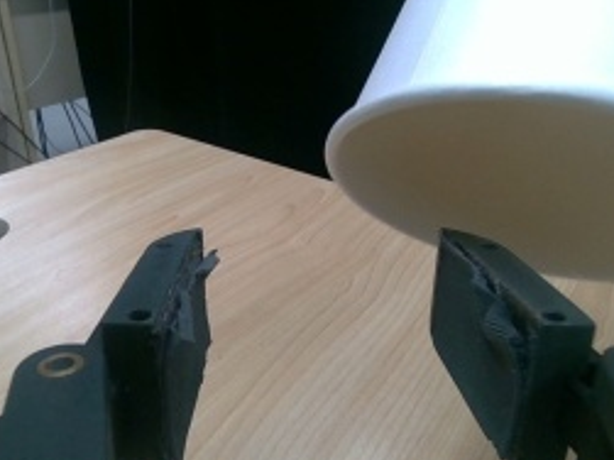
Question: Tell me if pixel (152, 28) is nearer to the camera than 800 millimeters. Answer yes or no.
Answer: No.

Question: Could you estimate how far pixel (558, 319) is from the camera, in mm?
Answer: 76 millimeters.

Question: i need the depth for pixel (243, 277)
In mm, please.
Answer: 345 millimeters.

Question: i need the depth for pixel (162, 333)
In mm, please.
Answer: 74 millimeters.

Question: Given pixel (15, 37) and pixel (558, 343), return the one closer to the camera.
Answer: Pixel (558, 343).

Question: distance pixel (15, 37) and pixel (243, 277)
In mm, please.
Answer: 1433 millimeters.

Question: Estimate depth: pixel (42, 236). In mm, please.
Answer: 375 millimeters.

